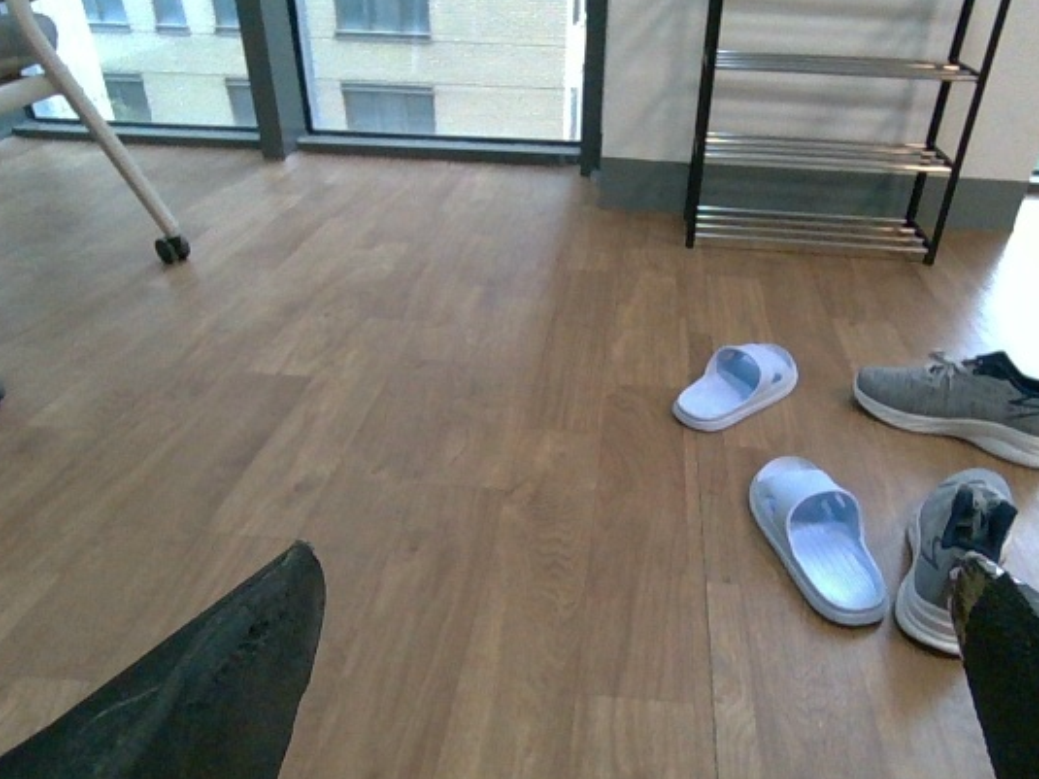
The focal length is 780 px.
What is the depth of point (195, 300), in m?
1.351
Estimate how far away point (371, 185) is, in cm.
196.8
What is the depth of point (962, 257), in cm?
154.9
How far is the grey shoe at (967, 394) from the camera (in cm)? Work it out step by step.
True span: about 10.6 cm
Edge pixels: (955, 436), (980, 356)
Apparent span = sqrt((980 - 955)^2 + (436 - 356)^2) = 84 px
Distance = focal length * true span / apparent span = 780 * 10.6 / 84 = 98.4 cm
